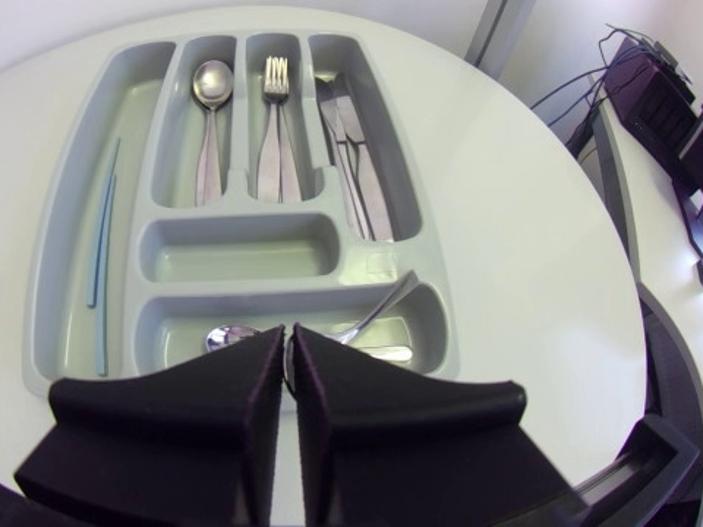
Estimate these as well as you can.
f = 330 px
[INFO] the tray @ (x=57, y=278) camera distance: 169mm
[INFO] point (x=101, y=30) observed depth: 356mm
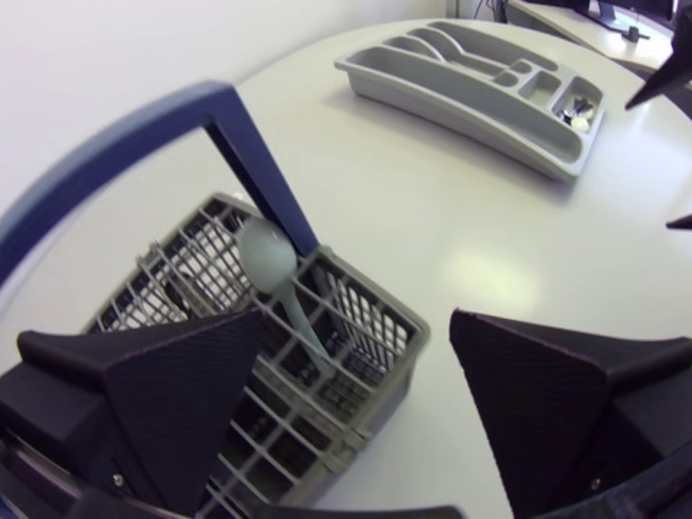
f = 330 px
[INFO] the grey drawer tray @ (x=464, y=72) camera distance: 360mm
[INFO] the pale spoon @ (x=267, y=253) observed depth: 130mm
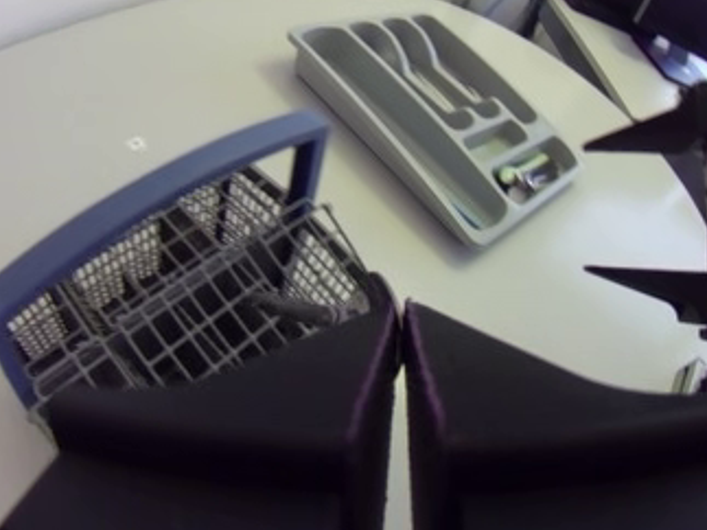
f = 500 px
[INFO] point (x=430, y=237) camera distance: 525mm
[INFO] point (x=554, y=344) observed depth: 489mm
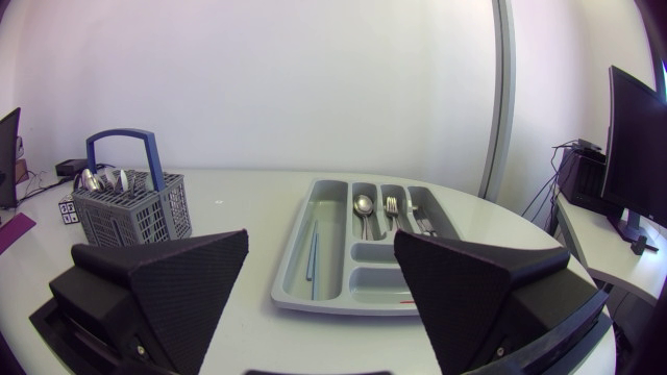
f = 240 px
[INFO] point (x=231, y=211) camera distance: 503mm
[INFO] point (x=276, y=257) observed depth: 364mm
